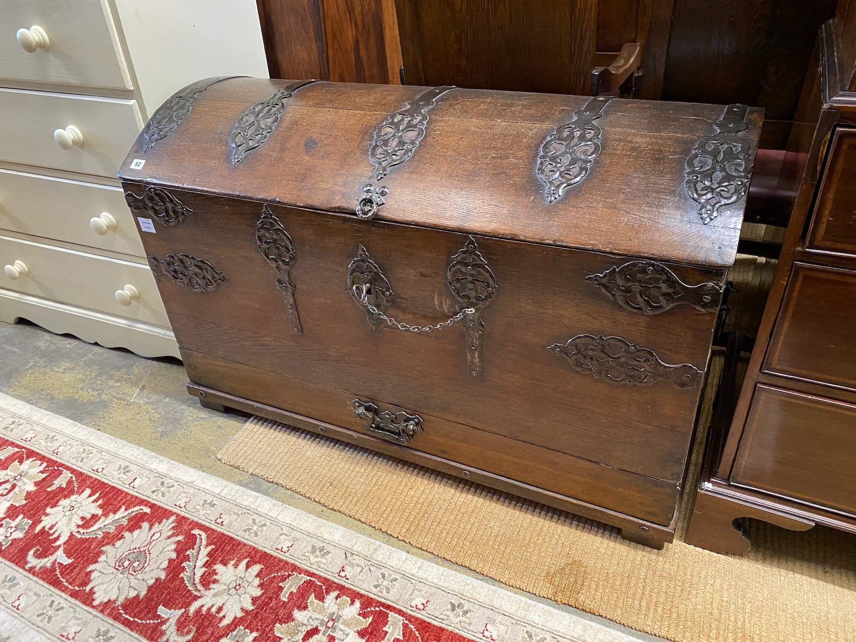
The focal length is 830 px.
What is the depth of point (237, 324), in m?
1.885
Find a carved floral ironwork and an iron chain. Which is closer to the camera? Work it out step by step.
Carved floral ironwork: pixel (624, 362), depth ≈ 147.7 cm
Iron chain: pixel (404, 324), depth ≈ 164.0 cm
Depths: 147.7 < 164.0
Closer: carved floral ironwork
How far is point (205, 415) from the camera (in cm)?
215.0
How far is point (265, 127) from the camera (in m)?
1.711
